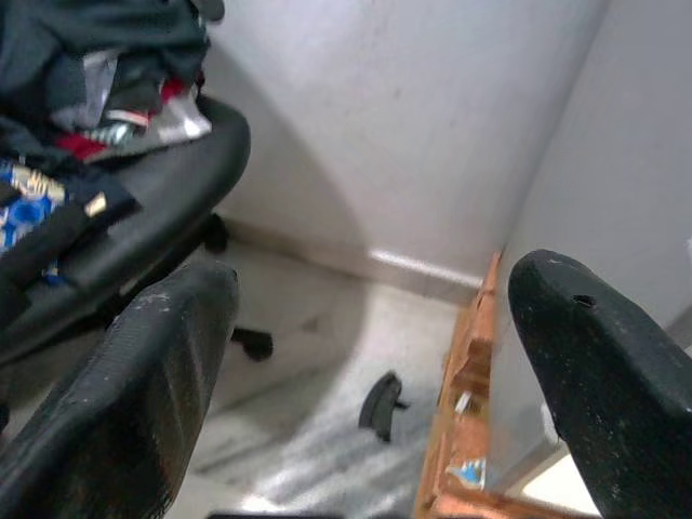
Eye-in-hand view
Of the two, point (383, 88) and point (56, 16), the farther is point (383, 88).
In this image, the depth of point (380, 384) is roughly 0.84 m.
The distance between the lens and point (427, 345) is 0.90 m.
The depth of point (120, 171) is 0.51 m.
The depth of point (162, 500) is 0.07 m.
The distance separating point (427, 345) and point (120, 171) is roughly 0.64 m.
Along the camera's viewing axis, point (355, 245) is 0.94 m out.
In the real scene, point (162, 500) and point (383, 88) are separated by 0.69 m, point to point.
